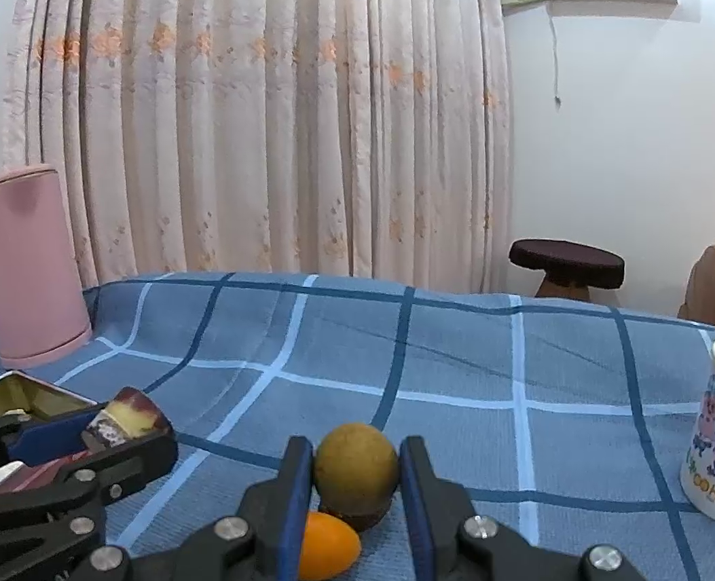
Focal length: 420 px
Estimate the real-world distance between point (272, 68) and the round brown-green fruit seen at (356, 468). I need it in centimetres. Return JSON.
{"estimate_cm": 142.6}
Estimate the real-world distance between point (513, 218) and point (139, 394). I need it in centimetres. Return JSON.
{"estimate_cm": 262.5}
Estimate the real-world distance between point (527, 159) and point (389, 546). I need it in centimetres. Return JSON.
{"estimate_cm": 259.1}
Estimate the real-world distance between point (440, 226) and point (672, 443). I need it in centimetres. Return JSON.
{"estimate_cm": 190.2}
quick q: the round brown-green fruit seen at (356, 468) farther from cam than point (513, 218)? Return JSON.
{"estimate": false}
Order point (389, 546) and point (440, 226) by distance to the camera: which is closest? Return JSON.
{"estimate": "point (389, 546)"}
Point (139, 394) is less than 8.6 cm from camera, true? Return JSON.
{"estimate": false}
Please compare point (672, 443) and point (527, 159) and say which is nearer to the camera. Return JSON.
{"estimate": "point (672, 443)"}
